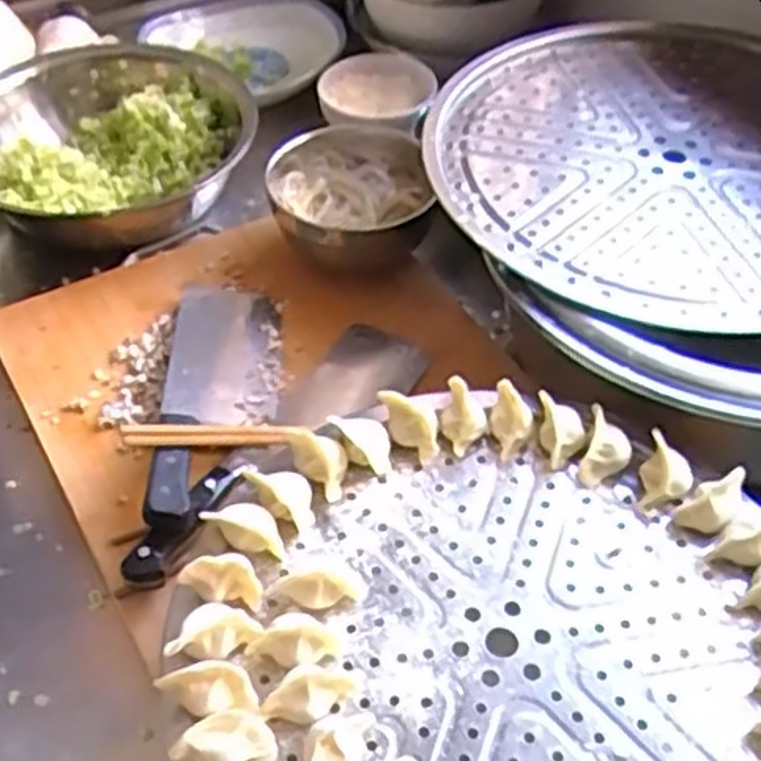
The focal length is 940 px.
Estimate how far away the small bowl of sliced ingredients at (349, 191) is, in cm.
80.8
